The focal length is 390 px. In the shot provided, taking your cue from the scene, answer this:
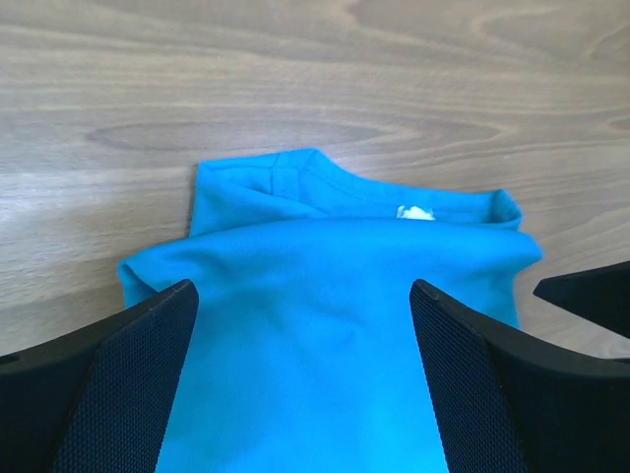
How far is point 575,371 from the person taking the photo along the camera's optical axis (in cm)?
6.3

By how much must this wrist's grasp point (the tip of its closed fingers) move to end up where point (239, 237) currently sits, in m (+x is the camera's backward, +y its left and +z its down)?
(-0.027, 0.029, -0.020)

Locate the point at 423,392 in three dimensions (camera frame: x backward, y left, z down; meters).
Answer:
(-0.248, -0.069, 0.098)

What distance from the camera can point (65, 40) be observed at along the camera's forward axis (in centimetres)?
16.2

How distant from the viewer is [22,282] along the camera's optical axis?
159 millimetres

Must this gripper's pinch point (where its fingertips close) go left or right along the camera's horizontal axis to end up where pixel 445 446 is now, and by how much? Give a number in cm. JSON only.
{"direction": "right", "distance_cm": 4.4}

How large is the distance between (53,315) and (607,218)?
425 millimetres

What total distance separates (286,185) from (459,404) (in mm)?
135

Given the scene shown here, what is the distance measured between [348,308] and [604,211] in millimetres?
284

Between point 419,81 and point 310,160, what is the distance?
9.8cm

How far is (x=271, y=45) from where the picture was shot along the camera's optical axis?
0.662 feet

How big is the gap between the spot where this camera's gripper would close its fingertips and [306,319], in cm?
5.8

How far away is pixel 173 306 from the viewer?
0.13m

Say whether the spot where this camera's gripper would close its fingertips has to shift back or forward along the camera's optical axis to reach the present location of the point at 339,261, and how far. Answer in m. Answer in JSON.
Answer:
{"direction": "forward", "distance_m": 0.051}

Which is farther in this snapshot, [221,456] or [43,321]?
[221,456]

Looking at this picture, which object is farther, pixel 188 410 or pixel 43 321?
pixel 188 410

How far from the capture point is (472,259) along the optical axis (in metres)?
0.23

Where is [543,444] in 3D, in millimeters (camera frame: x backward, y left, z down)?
(-63, -38, 34)

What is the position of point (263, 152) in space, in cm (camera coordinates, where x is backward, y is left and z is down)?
(-20.3, 2.9, -4.7)

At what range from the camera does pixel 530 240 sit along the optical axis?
242mm

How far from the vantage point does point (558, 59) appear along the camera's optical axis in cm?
30.7

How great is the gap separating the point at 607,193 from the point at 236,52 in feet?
1.13

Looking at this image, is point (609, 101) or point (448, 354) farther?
point (609, 101)

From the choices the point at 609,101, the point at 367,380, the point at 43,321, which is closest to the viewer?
the point at 43,321

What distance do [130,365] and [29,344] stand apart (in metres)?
0.10

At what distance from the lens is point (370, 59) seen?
0.23 metres

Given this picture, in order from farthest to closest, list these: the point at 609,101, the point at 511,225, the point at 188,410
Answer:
the point at 609,101 > the point at 511,225 > the point at 188,410
